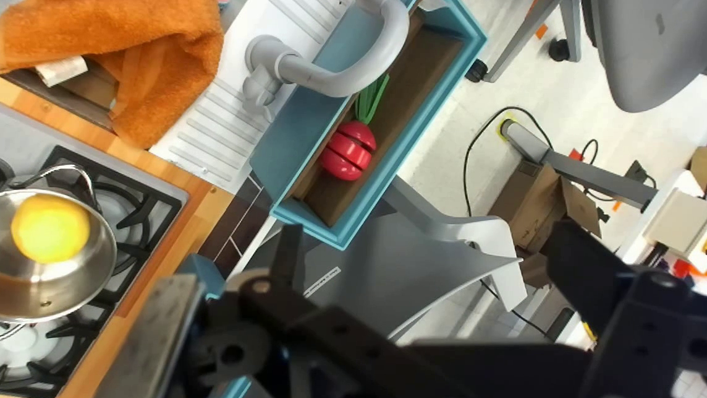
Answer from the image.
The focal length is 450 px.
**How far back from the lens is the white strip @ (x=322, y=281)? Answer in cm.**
Its depth is about 62.8 cm.

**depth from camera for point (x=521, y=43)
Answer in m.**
It's 1.264 m away.

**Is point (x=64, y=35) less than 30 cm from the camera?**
No

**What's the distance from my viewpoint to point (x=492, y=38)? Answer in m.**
The depth is 1.314 m.

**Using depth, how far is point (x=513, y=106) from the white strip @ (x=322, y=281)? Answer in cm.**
It's about 110.9 cm.

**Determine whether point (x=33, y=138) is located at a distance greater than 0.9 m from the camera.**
No

